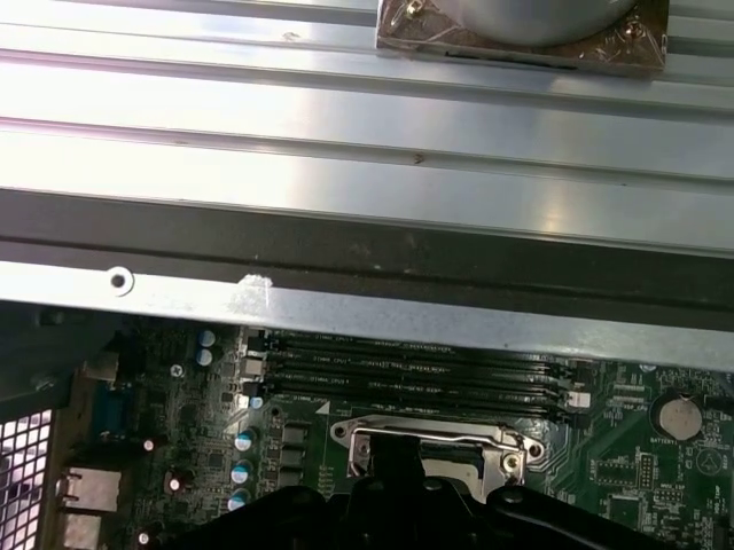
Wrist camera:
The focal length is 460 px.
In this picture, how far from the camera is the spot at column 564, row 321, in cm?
7.4cm
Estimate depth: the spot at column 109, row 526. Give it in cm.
19.8cm
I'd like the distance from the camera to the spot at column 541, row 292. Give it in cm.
7.4cm
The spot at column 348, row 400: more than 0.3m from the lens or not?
No
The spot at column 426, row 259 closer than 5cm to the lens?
No
